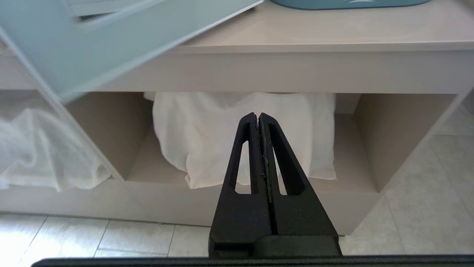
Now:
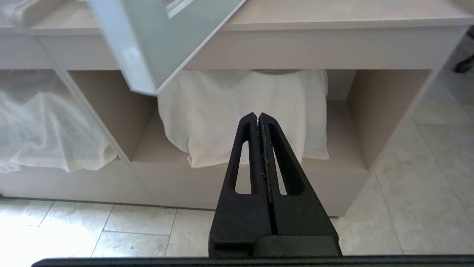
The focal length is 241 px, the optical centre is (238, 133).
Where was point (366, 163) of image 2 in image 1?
[376, 184]
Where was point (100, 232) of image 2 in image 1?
[95, 250]
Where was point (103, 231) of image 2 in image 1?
[98, 249]
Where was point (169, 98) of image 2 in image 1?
[164, 115]
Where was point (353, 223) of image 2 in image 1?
[360, 241]
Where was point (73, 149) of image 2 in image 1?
[64, 167]
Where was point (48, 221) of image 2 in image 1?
[40, 238]
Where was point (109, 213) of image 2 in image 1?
[105, 230]
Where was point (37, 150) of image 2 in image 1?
[27, 167]
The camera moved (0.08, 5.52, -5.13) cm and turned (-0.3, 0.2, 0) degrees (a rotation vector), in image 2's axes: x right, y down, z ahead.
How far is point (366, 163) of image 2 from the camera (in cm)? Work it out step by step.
Match in image 1: (376, 184)
Lens distortion: small
Corrected for the turn = (376, 184) rotated by (0.3, -0.2, 0) degrees = (375, 183)
Disparity in y = 183 - 163 = 20 px
Pixels from centre = 183 - 133 = 50 px
Depth = (focal length × move down - pixels from centre × move ahead) / disparity = (241 × 5.52 - 50 × (-5.13)) / 20 = (1330.32 - (-256.5)) / 20 = 1586.82 / 20 = 79.3 cm
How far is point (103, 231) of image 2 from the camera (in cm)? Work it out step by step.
Match in image 1: (98, 249)
Lens distortion: small
Corrected for the turn = (98, 249) rotated by (0.3, -0.2, 0) degrees = (97, 248)
Disparity in y = 248 - 231 = 17 px
Pixels from centre = 248 - 133 = 115 px
Depth = (focal length × move down - pixels from centre × move ahead) / disparity = (241 × 5.52 - 115 × (-5.13)) / 17 = (1330.32 - (-589.95)) / 17 = 1920.27 / 17 = 113.0 cm
